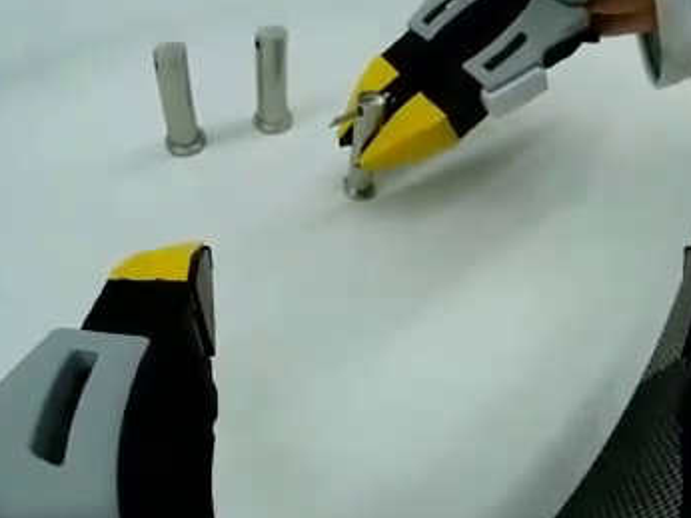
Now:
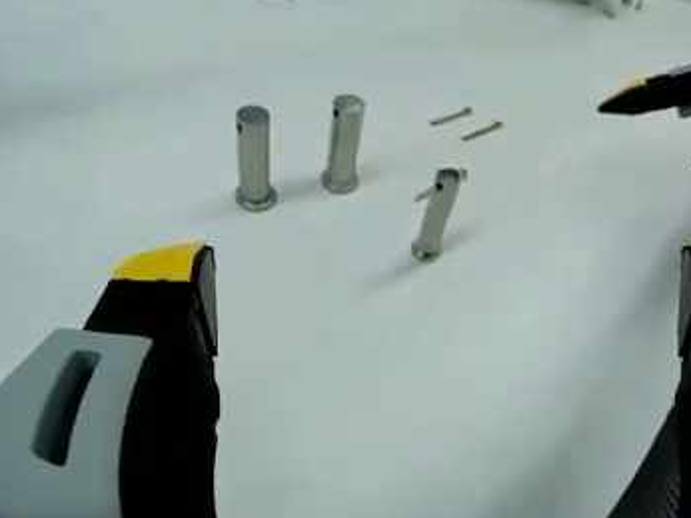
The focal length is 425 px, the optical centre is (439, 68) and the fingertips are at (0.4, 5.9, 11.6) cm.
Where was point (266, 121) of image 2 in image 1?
[183, 58]
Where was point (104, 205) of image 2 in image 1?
[46, 163]
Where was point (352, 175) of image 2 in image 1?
[284, 113]
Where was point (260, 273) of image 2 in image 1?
[192, 219]
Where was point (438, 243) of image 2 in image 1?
[372, 179]
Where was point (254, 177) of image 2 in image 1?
[179, 119]
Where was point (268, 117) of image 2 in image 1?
[185, 54]
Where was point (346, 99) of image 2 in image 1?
[269, 29]
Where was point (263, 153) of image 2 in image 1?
[185, 94]
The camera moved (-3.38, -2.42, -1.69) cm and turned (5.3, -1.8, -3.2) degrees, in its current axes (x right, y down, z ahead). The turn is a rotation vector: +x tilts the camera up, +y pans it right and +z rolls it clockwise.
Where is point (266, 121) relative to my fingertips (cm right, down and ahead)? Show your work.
Same point in image 1: (183, 58)
Lens distortion: too large to triangulate
Depth ≈ 21.8 cm
Right of the camera ≈ -9.5 cm
Down from the camera ≈ 2.9 cm
From the fingertips = (right, down, depth) − fingertips = (-9.5, 2.9, 21.8) − (0.4, 5.9, 11.6) = (-9.9, -3.0, 10.2) cm
Would the fingertips close on that exact spot? no
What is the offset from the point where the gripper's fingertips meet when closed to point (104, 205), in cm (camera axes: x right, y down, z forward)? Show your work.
Same point in image 1: (46, 163)
Lens distortion: too large to triangulate
Depth ≈ 18.9 cm
Right of the camera ≈ -20.5 cm
Down from the camera ≈ 8.4 cm
From the fingertips = (right, down, depth) − fingertips = (-20.5, 8.4, 18.9) − (0.4, 5.9, 11.6) = (-20.9, 2.5, 7.3) cm
Would the fingertips close on that exact spot? no
